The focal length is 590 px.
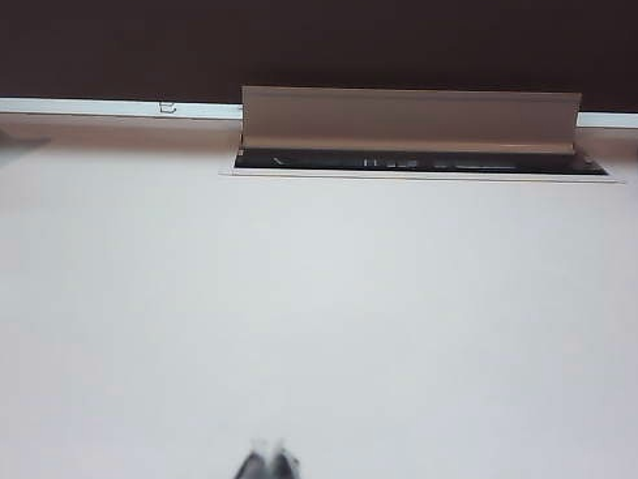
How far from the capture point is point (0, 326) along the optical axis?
361 mm

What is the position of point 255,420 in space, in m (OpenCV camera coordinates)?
(-0.032, 0.092, 0.300)

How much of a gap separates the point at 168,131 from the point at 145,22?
4.49 inches

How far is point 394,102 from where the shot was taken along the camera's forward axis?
639 mm

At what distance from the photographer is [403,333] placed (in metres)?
0.36

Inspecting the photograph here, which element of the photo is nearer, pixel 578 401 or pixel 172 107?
pixel 578 401

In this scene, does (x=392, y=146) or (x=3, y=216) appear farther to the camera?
(x=392, y=146)

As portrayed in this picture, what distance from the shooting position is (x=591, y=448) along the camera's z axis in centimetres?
29.0

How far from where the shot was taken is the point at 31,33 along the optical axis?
0.63 metres

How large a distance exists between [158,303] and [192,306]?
2.3 centimetres

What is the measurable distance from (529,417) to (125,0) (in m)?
0.54

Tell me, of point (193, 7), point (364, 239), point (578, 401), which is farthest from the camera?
point (193, 7)

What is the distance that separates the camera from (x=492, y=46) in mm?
636

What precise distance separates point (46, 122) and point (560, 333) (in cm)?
58.8

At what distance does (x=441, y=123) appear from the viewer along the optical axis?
0.65m

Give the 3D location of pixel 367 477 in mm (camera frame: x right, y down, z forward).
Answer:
(22, 109, 273)

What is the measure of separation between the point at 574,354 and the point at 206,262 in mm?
249

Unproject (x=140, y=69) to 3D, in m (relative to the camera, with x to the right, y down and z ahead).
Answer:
(-0.197, -0.187, 0.655)

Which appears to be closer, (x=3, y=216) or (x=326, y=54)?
(x=3, y=216)

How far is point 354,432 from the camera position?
0.29 m

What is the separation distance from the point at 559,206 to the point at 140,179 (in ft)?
1.24

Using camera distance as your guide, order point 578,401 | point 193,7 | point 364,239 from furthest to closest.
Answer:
point 193,7, point 364,239, point 578,401

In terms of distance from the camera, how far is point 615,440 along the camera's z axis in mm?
295
